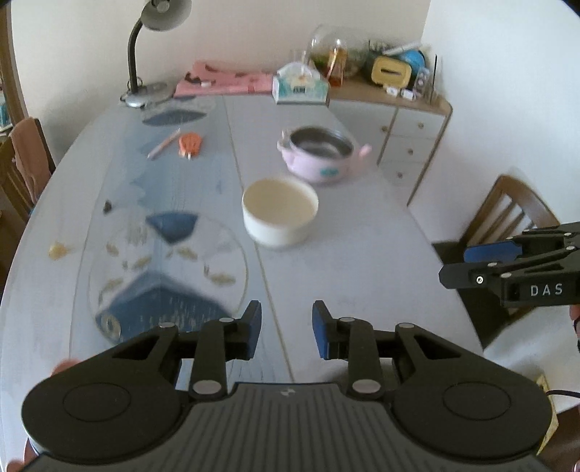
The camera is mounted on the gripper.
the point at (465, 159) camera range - 93 cm
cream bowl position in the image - (280, 214)
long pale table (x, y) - (363, 261)
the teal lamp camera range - not in this picture
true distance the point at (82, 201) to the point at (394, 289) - 59 cm
